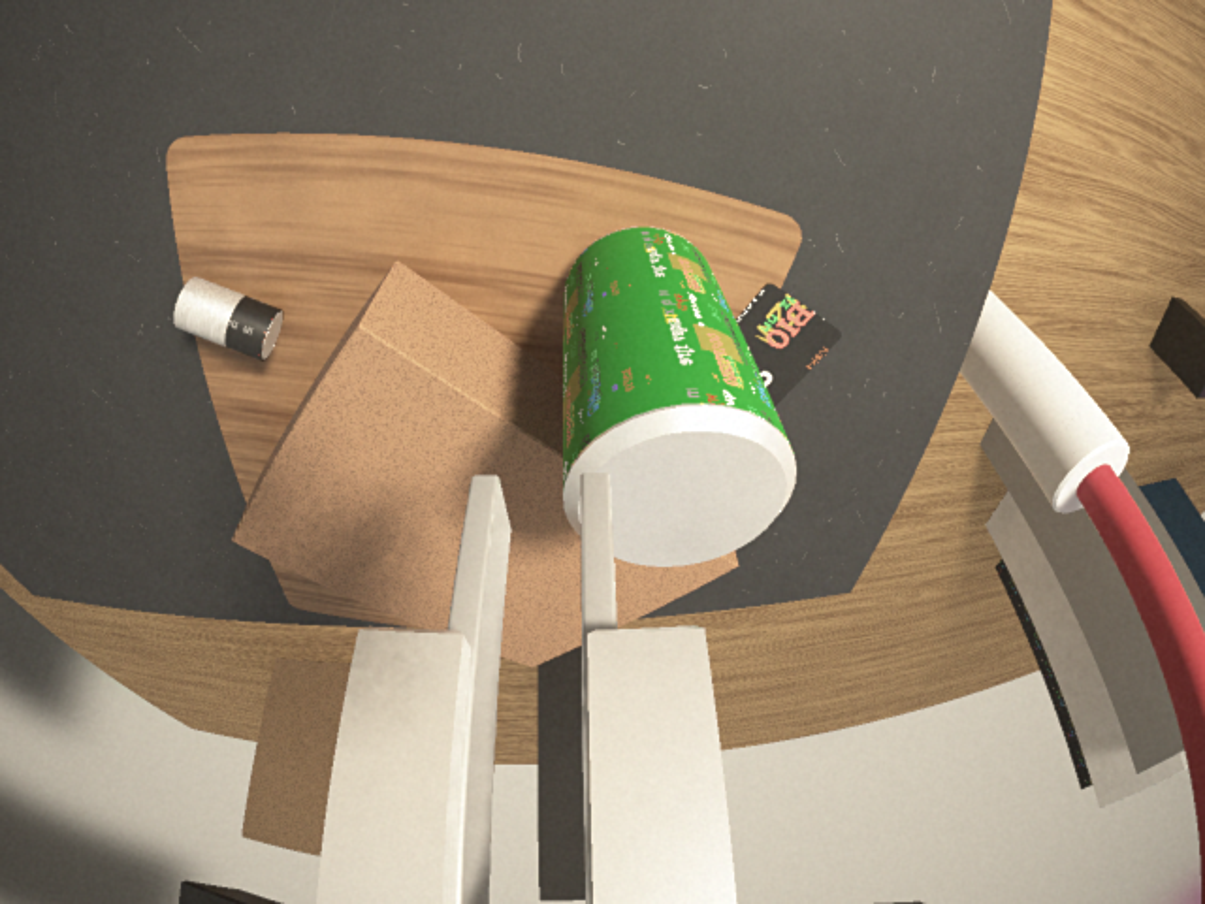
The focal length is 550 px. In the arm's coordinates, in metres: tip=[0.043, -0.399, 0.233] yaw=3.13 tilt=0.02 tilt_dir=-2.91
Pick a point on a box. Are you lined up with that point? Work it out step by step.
Box: at (411, 469)
Where the gripper would land: (557, 210)
Gap right in the picture ≈ -0.069 m
Gap up in the picture ≈ -0.089 m
Picture right, in the arm's axes = (cos(yaw), sin(yaw)) = (cos(3.13), sin(3.13)) = (-1.000, 0.012)
Picture up, in the arm's axes = (-sin(yaw), cos(yaw)) = (-0.012, -1.000)
Move = gap right · picture right + gap up · picture up = -0.069 · (-1.000, 0.012) + (-0.089) · (-0.012, -1.000) = (0.070, 0.088) m
Target = tip + move = (0.043, -0.399) + (0.070, 0.088) = (0.113, -0.311) m
Distance to move = √(0.070² + 0.088²) = 0.112 m
Lined up (within 0.02 m)? 0.112 ≥ 0.02, so no
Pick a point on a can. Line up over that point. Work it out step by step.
Can: at (667, 403)
Where the gripper would land: (557, 210)
Gap right in the picture ≈ 0.028 m
Gap up in the picture ≈ -0.007 m
Picture right, in the arm's axes = (cos(yaw), sin(yaw)) = (cos(3.13), sin(3.13)) = (-1.000, 0.012)
Picture up, in the arm's axes = (-sin(yaw), cos(yaw)) = (-0.012, -1.000)
Move = gap right · picture right + gap up · picture up = 0.028 · (-1.000, 0.012) + (-0.007) · (-0.012, -1.000) = (-0.028, 0.007) m
Target = tip + move = (0.043, -0.399) + (-0.028, 0.007) = (0.015, -0.392) m
Distance to move = √((-0.028)² + 0.007²) = 0.029 m
Lined up before the move (within 0.02 m)? 0.029 ≥ 0.02, so no
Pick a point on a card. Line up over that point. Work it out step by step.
Card: at (784, 339)
Where the gripper would land: (557, 210)
Gap right in the picture ≈ 0.107 m
Gap up in the picture ≈ -0.066 m
Picture right, in the arm's axes = (cos(yaw), sin(yaw)) = (cos(3.13), sin(3.13)) = (-1.000, 0.012)
Picture up, in the arm's axes = (-sin(yaw), cos(yaw)) = (-0.012, -1.000)
Move = gap right · picture right + gap up · picture up = 0.107 · (-1.000, 0.012) + (-0.066) · (-0.012, -1.000) = (-0.106, 0.067) m
Target = tip + move = (0.043, -0.399) + (-0.106, 0.067) = (-0.063, -0.332) m
Distance to move = √((-0.106)² + 0.067²) = 0.125 m
Lined up before the move (within 0.02 m)? 0.125 ≥ 0.02, so no
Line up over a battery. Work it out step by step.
Battery: at (228, 319)
Where the gripper would land: (557, 210)
Gap right in the picture ≈ -0.151 m
Gap up in the picture ≈ -0.021 m
Picture right, in the arm's axes = (cos(yaw), sin(yaw)) = (cos(3.13), sin(3.13)) = (-1.000, 0.012)
Picture up, in the arm's axes = (-sin(yaw), cos(yaw)) = (-0.012, -1.000)
Move = gap right · picture right + gap up · picture up = -0.151 · (-1.000, 0.012) + (-0.021) · (-0.012, -1.000) = (0.151, 0.019) m
Target = tip + move = (0.043, -0.399) + (0.151, 0.019) = (0.194, -0.380) m
Distance to move = √(0.151² + 0.019²) = 0.152 m
Lined up before the move (within 0.02 m)? 0.152 ≥ 0.02, so no
